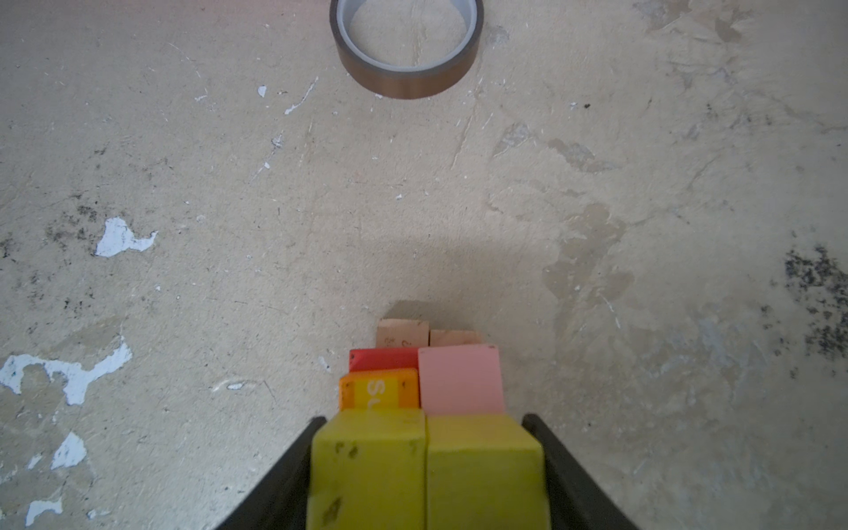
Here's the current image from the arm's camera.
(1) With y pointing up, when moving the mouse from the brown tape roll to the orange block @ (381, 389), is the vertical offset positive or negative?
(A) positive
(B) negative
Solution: (B)
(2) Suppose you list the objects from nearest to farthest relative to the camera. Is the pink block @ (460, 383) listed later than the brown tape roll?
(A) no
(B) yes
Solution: (A)
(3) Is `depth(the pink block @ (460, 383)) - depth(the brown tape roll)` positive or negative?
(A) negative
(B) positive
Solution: (A)
